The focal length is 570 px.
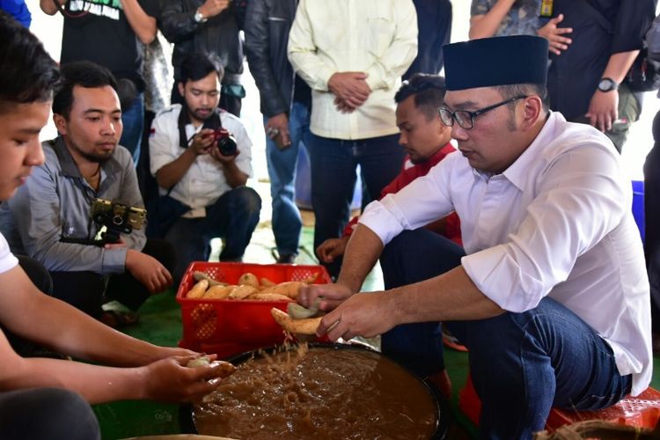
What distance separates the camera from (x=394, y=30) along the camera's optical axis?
9.53 feet

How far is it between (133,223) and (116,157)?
0.39 m

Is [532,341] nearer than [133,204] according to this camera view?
Yes

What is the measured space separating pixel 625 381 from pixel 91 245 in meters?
1.98

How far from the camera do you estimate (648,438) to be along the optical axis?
99 cm

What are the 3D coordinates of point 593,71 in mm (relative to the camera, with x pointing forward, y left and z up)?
(2682, -1235, 695)

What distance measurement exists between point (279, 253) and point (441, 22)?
1.62 meters

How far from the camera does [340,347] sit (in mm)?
1806

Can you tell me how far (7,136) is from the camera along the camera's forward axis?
1.20 m

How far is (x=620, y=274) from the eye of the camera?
1.50 meters

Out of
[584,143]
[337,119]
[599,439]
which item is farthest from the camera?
[337,119]

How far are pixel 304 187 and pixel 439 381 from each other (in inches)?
107

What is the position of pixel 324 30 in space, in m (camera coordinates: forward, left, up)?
(2.88, 0.03, 0.96)

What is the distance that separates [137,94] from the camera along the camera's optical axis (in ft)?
10.0

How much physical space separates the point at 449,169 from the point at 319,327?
0.77m

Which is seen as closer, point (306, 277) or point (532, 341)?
point (532, 341)

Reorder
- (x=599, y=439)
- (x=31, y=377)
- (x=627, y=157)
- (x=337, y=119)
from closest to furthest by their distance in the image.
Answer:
1. (x=599, y=439)
2. (x=31, y=377)
3. (x=337, y=119)
4. (x=627, y=157)

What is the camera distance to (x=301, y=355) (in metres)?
1.74

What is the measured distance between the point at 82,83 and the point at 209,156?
0.83m

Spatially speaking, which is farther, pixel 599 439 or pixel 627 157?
pixel 627 157

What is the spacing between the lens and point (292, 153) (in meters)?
3.31

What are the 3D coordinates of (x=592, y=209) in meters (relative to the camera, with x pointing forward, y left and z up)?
(1.34, -0.61, 0.03)

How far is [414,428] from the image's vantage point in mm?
1466
